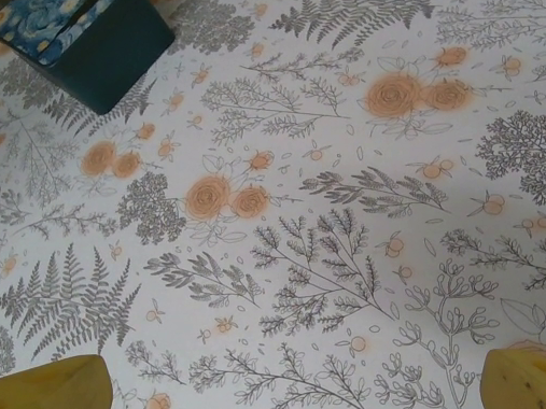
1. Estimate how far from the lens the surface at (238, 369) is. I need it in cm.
28 cm
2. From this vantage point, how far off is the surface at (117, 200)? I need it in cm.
39 cm
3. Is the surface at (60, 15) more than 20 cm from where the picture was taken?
yep
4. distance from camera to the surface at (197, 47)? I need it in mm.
455 mm
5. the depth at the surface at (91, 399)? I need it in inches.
3 in
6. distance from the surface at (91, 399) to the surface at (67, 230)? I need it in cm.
35 cm
